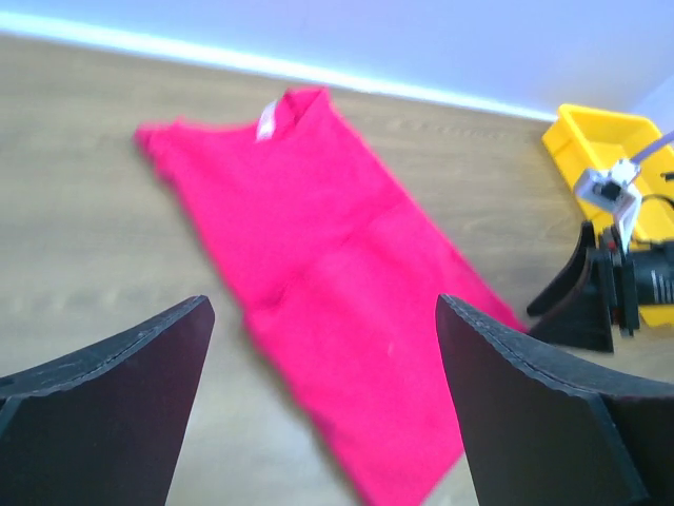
end effector approach offset of the cloth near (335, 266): 7 inches
